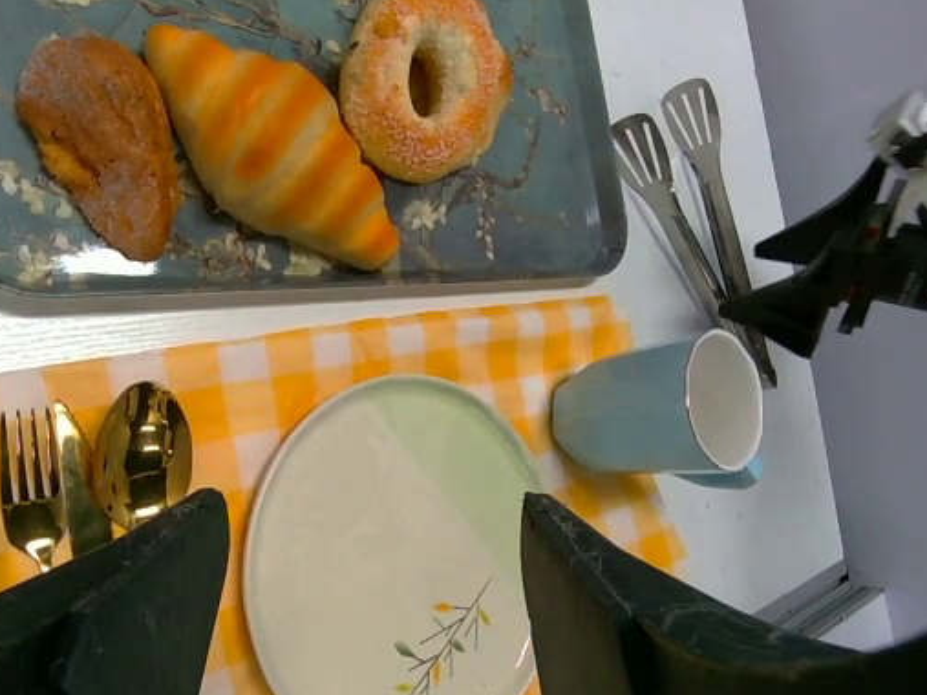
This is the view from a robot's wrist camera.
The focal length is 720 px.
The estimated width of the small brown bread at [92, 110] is 0.056 m.
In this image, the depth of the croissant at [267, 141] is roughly 0.323 m.
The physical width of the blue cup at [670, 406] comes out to 0.074 m.
